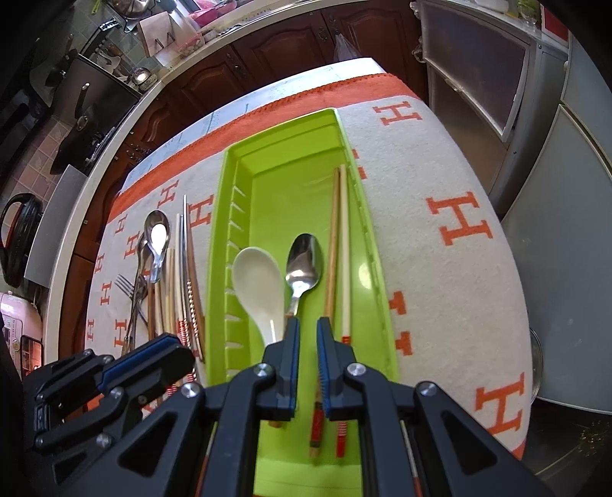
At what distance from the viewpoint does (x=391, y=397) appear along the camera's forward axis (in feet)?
0.209

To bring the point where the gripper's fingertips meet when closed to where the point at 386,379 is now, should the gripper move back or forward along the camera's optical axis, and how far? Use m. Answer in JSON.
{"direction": "back", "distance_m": 0.056}

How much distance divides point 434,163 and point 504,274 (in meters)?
0.116

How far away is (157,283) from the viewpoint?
0.246 metres

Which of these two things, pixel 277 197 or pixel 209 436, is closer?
pixel 209 436

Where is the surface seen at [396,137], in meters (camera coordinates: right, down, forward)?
(0.091, -0.129, 0.202)

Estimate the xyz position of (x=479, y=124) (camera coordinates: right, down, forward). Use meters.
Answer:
(0.535, -0.431, 0.479)

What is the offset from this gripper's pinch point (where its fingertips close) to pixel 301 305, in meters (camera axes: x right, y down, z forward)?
(-0.005, -0.005, 0.045)

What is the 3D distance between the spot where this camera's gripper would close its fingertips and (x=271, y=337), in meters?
0.050

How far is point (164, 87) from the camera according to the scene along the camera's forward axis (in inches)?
25.62

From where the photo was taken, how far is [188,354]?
10.8 centimetres

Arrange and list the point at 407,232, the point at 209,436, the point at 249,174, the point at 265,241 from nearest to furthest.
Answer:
the point at 209,436
the point at 407,232
the point at 265,241
the point at 249,174

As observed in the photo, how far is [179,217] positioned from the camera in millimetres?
274

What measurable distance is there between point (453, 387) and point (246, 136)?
364mm

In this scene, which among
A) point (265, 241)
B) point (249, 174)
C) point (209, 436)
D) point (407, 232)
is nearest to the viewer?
point (209, 436)

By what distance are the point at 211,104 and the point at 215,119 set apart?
2.229 feet

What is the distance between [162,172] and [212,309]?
1.179ft

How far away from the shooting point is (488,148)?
1.594 feet

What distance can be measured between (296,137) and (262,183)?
0.061 m

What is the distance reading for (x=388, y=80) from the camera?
0.242m

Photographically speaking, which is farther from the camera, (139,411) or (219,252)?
(219,252)

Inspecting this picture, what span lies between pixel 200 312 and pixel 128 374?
0.127 meters

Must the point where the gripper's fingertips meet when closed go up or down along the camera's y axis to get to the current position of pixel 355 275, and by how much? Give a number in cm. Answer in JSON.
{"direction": "up", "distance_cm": 2.8}

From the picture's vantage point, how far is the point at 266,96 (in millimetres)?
335

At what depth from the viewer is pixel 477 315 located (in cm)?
12.8

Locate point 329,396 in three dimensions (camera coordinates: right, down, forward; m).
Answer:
(0.008, 0.045, 0.071)

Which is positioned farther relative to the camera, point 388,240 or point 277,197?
point 277,197
